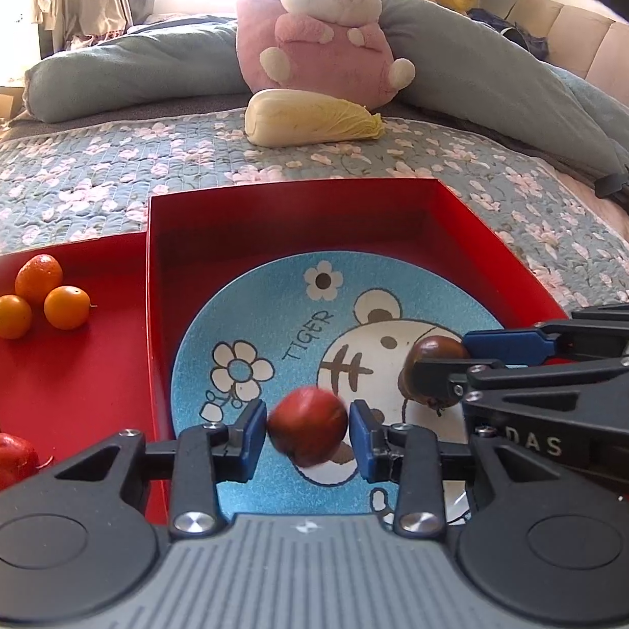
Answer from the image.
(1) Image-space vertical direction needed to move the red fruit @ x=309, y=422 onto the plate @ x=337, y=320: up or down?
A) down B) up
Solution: B) up
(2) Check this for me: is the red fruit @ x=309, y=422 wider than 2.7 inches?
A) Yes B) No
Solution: B) No
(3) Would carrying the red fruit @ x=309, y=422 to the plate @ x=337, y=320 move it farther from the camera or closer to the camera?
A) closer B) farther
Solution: B) farther
